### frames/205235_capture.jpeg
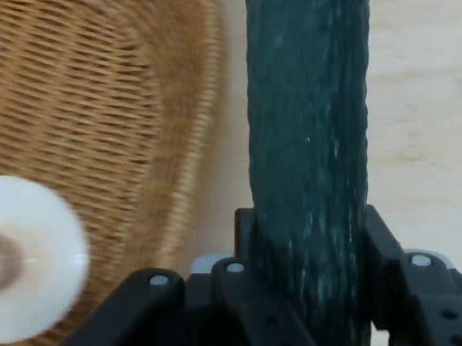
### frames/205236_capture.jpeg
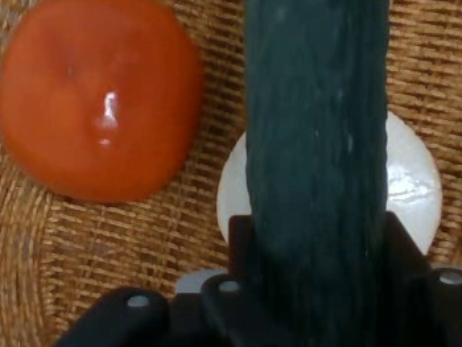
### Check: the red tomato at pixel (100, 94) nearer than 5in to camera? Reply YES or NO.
NO

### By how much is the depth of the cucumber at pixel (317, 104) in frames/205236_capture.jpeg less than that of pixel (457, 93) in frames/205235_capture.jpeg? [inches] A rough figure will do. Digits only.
7

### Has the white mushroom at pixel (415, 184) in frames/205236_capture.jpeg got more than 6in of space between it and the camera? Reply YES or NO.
YES

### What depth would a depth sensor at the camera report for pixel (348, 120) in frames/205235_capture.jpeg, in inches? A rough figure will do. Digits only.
6

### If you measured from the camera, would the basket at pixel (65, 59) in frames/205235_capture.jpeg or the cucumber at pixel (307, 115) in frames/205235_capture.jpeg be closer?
cucumber

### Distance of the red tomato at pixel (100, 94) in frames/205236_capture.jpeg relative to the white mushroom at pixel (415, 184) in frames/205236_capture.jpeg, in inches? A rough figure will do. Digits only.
5

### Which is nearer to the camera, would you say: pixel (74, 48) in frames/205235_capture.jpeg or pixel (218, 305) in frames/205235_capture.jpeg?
pixel (218, 305) in frames/205235_capture.jpeg

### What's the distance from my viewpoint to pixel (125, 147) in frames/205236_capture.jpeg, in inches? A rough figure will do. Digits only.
12

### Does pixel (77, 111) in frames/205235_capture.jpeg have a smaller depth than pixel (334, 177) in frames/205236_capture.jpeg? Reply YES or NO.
NO

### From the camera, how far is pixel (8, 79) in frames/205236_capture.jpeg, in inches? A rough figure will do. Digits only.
12

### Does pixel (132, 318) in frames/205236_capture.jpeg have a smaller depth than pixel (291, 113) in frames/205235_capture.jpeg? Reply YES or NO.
YES

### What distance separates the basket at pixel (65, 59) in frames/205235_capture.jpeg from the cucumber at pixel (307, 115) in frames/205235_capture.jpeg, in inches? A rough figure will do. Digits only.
9

